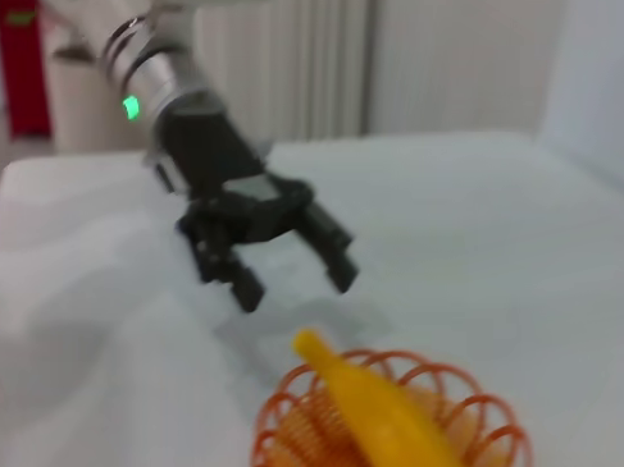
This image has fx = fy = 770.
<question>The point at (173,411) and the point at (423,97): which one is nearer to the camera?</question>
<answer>point at (173,411)</answer>
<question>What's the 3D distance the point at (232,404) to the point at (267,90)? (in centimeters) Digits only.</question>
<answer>115</answer>
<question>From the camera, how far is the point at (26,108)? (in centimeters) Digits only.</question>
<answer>294</answer>
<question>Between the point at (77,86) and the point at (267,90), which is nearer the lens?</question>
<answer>point at (267,90)</answer>
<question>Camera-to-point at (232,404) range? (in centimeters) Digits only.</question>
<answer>46</answer>
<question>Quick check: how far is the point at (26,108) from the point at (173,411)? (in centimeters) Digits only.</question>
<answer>274</answer>
